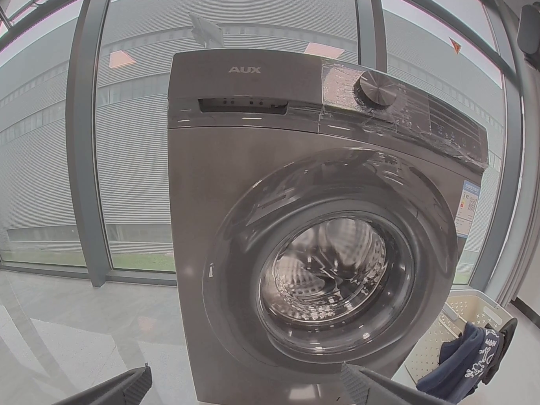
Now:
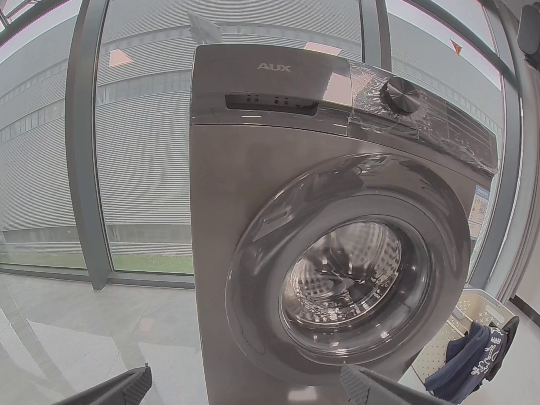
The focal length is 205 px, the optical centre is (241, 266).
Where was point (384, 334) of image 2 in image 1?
[366, 334]
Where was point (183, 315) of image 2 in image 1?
[179, 313]
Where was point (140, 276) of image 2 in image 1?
[139, 274]
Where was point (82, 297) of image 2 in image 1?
[82, 294]
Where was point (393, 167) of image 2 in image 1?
[371, 162]
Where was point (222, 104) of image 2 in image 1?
[196, 108]
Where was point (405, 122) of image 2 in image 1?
[380, 117]
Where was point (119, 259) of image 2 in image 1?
[119, 258]
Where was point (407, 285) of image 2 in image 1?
[393, 284]
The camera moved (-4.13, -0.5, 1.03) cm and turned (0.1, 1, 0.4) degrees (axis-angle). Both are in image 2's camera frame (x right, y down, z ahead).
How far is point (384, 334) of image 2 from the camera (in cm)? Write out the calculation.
In image 1: (366, 334)
Lens distortion: too large to triangulate
Depth by eye ≈ 38.8 cm
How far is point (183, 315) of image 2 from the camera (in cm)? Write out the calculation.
In image 1: (179, 313)
Lens distortion: small
With the camera's turn undone = (179, 313) rotated by (-0.1, -1, -0.4) degrees = (175, 314)
Shift in x = 175 − 183 = -8 px, too small to triangulate
Depth by eye ≈ 96.4 cm
